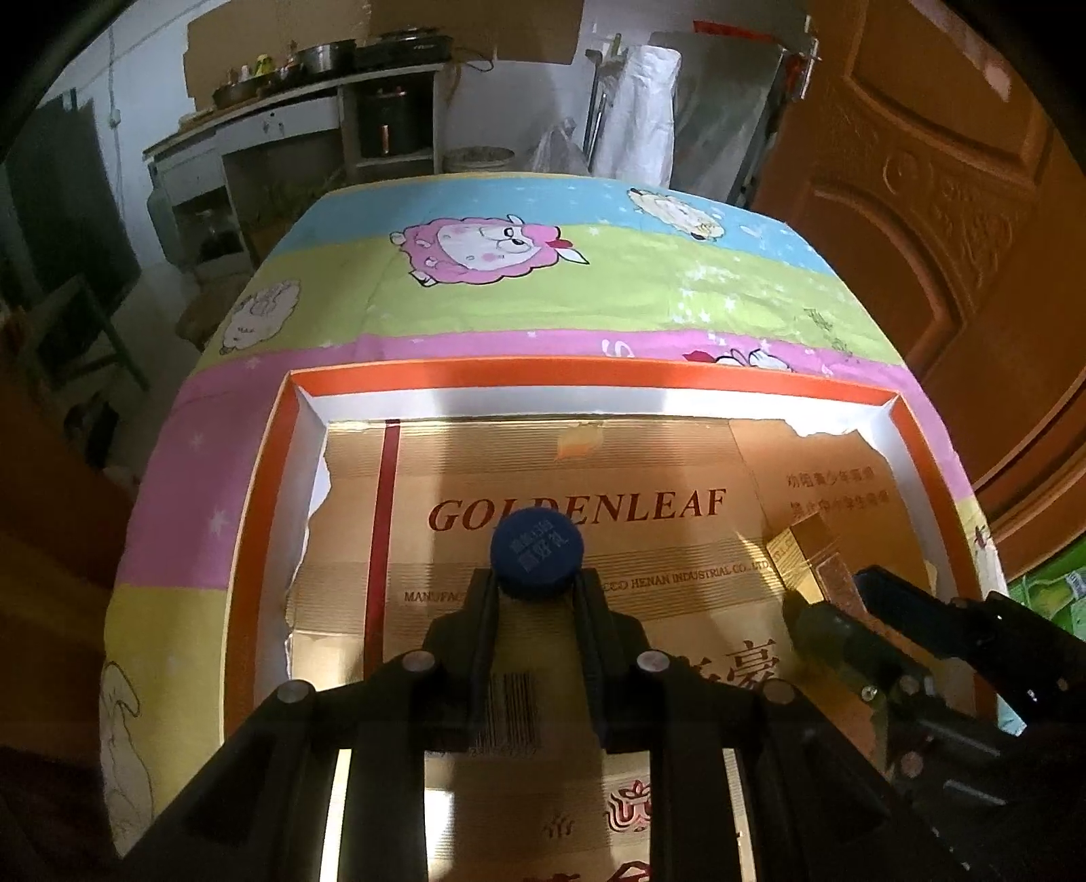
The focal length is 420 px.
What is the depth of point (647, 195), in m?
0.333
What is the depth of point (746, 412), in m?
0.173
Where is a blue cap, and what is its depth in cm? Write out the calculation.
Pixel: (537, 549)
Edges: (490, 553), (583, 553)
Size in the image = 583 - 490 = 93 px
True size: about 2.7 cm
Depth = focal length * true size / size in the image = 420 * 2.7 / 93 = 12.2 cm
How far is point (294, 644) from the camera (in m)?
0.110
